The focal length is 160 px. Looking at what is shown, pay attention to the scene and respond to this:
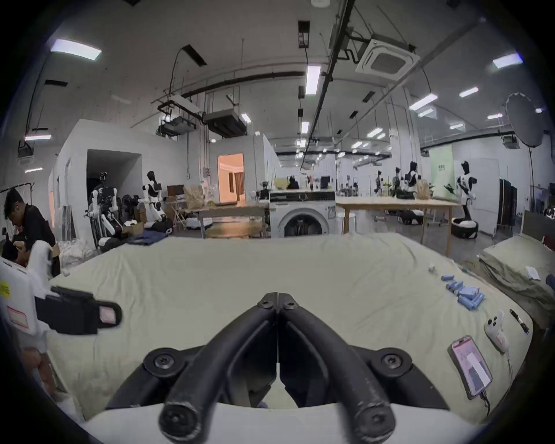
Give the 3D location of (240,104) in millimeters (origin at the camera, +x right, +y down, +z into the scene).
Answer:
(-1752, -5502, 6326)

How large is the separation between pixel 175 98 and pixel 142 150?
196.9 cm

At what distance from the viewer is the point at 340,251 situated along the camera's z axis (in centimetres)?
73.0

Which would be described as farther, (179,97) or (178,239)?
(179,97)

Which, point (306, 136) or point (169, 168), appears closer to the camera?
point (169, 168)

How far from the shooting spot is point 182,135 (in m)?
5.245

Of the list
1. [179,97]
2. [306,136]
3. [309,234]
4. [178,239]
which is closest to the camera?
[178,239]

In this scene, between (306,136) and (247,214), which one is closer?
(247,214)

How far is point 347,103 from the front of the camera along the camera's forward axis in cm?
625.5

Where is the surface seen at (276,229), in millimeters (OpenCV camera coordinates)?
(-6, 68, 1469)

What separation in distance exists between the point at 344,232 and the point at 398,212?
3.316 m

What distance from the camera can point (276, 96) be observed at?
19.667 ft

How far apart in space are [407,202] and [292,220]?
1235 millimetres

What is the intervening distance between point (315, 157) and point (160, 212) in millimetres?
7137

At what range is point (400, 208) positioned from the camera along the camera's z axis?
1.285m

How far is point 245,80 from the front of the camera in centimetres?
293.6

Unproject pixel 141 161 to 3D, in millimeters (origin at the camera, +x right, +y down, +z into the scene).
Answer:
(-4089, -1829, 3597)

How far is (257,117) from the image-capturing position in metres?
7.632

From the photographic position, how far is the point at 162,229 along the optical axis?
3.125 metres

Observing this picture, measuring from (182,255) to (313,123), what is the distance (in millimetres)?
7320

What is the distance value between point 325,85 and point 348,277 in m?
4.670

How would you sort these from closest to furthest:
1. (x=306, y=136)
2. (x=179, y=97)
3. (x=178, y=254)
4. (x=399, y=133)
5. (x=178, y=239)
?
(x=178, y=254), (x=178, y=239), (x=179, y=97), (x=399, y=133), (x=306, y=136)

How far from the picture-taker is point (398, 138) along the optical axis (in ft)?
15.106
